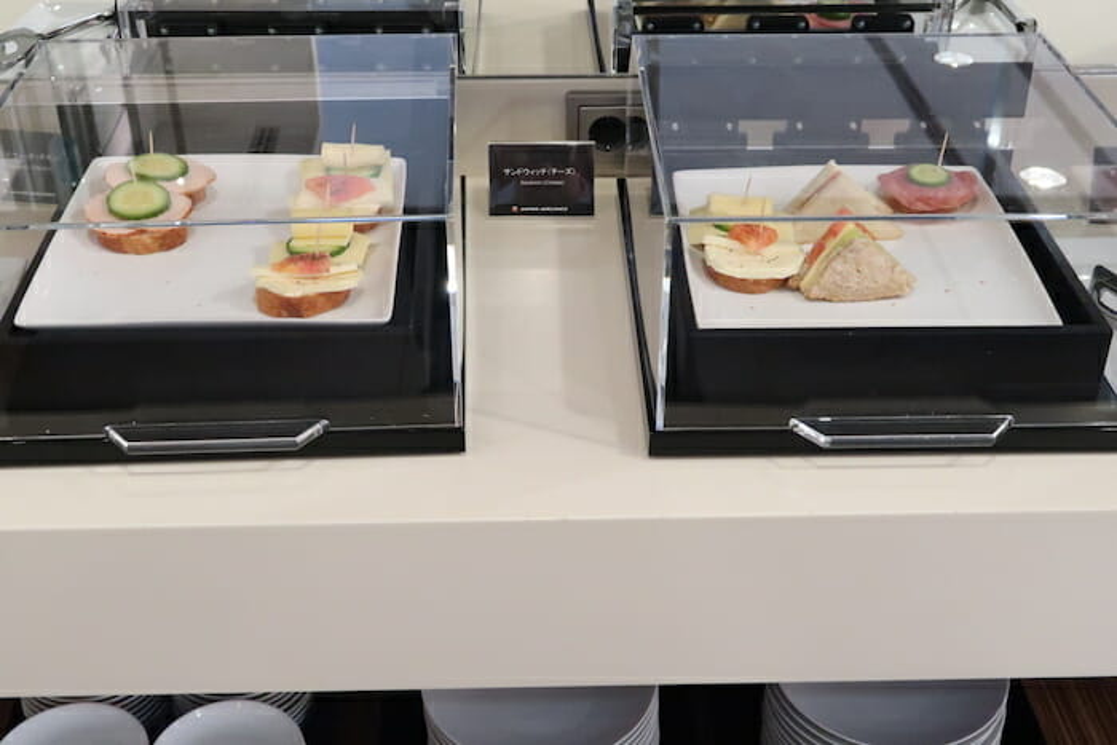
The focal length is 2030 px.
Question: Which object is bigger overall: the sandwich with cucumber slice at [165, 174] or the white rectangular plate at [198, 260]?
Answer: The white rectangular plate.

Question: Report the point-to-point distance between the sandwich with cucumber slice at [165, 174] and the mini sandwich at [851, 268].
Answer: Around 2 ft.

